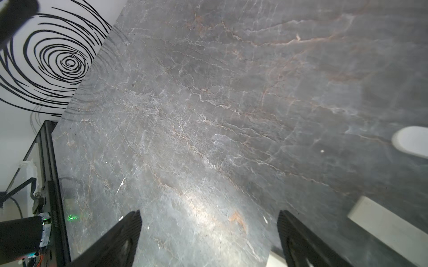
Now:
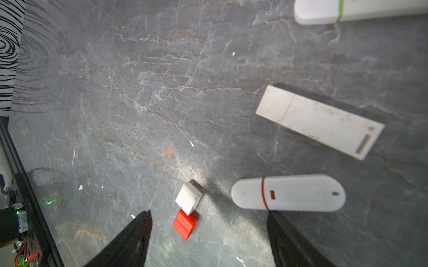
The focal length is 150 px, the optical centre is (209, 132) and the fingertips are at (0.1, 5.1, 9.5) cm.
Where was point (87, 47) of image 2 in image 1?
[161, 93]
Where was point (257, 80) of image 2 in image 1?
[347, 184]
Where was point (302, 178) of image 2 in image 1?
out of view
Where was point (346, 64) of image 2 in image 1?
out of view
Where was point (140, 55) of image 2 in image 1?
[217, 119]
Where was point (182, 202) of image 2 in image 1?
out of view
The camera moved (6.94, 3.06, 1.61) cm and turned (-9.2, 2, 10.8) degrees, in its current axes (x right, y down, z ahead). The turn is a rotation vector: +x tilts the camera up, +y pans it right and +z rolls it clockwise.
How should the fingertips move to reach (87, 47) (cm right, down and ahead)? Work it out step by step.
Same point in image 1: (161, 93)
Lens distortion: small
Corrected for the turn = (161, 93) rotated by (9.2, -2, -10.8) degrees = (143, 77)
Shift in x = 143 - 87 = 56 px
Pixels from centre = 143 - 209 = -66 px
Depth = (focal length · move right - pixels from centre · move ahead) / shift = (150 · 6.94 - (-66) · 1.61) / 56 = (1041 - (-106.26)) / 56 = 1147.26 / 56 = 20.5 cm
Right of the camera ≈ -16.8 cm
Down from the camera ≈ -11.0 cm
From the fingertips = (right, down, depth) - fingertips = (-16.8, -11.0, 20.5) - (0.1, 5.1, 9.5) = (-16.9, -16.1, 11.0) cm
Between the fingers? no
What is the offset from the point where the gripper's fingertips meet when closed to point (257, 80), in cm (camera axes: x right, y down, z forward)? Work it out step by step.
Same point in image 1: (347, 184)
Lens distortion: small
Corrected for the turn = (347, 184) rotated by (9.2, -2, -10.8) degrees = (339, 133)
Shift in x = 339 - 257 = 82 px
Pixels from centre = 339 - 209 = 130 px
Depth = (focal length · move right - pixels from centre · move ahead) / shift = (150 · 6.94 - 130 · 1.61) / 82 = (1041 - 209.3) / 82 = 831.7 / 82 = 10.1 cm
Right of the camera ≈ 3.2 cm
Down from the camera ≈ -3.3 cm
From the fingertips = (right, down, depth) - fingertips = (3.2, -3.3, 10.1) - (0.1, 5.1, 9.5) = (3.1, -8.4, 0.6) cm
Between the fingers? no
